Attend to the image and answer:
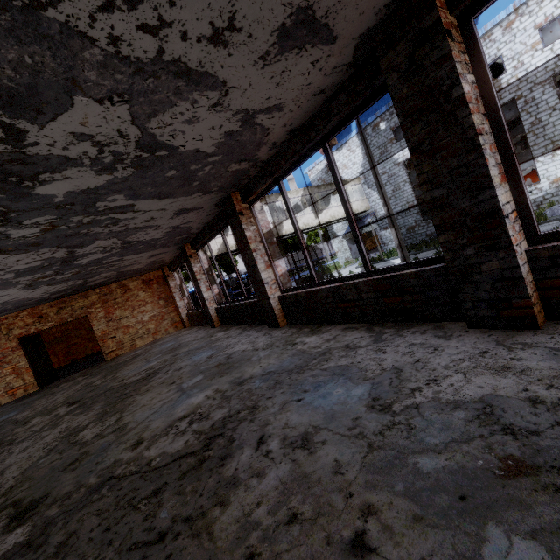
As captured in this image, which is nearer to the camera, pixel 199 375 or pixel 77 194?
pixel 77 194

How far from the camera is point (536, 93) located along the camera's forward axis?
15.5 metres

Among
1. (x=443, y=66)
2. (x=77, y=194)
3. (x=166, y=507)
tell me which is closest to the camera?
(x=166, y=507)

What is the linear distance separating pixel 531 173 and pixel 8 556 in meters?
27.3

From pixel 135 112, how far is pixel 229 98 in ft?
3.16

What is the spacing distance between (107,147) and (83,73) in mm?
1045

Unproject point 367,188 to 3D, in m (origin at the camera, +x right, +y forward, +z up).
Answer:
(8.03, 25.81, 8.43)

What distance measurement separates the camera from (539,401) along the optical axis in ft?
5.74

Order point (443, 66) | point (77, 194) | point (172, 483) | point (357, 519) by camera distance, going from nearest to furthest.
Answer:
point (357, 519)
point (172, 483)
point (443, 66)
point (77, 194)

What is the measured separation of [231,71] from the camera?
103 inches

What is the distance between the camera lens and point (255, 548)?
1480 mm

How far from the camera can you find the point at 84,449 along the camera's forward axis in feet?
11.8

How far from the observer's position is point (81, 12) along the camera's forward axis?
5.56 feet

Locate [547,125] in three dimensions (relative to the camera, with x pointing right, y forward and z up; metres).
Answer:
(14.91, 15.62, 8.61)

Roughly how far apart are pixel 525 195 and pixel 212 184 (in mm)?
4537

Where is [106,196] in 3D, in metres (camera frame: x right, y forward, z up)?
(-2.59, 4.18, 1.25)

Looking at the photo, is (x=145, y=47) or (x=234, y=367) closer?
(x=145, y=47)

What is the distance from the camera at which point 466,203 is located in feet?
8.72

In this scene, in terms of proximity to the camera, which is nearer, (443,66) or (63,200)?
(443,66)

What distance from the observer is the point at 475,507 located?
4.23 feet

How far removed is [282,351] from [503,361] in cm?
300

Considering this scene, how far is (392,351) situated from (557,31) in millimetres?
31284

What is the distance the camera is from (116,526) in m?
2.02
